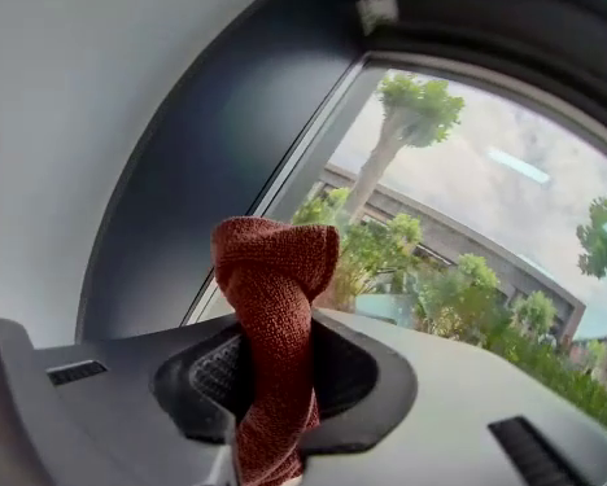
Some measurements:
Comparing the spot at (x=144, y=91) and the spot at (x=278, y=139), the more distant object is the spot at (x=278, y=139).
The spot at (x=278, y=139) lies at a distance from the spot at (x=182, y=245) of about 141 millimetres.
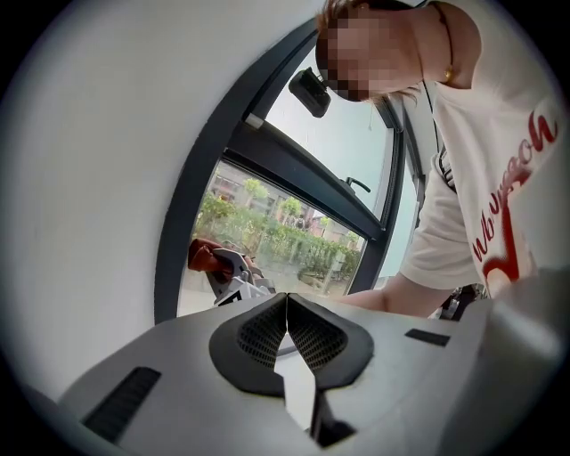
Comparing the spot at (x=359, y=207) and the spot at (x=313, y=278), the more distant object is the spot at (x=313, y=278).
The spot at (x=293, y=188) lies at a distance from the spot at (x=173, y=172) of about 304 millimetres.
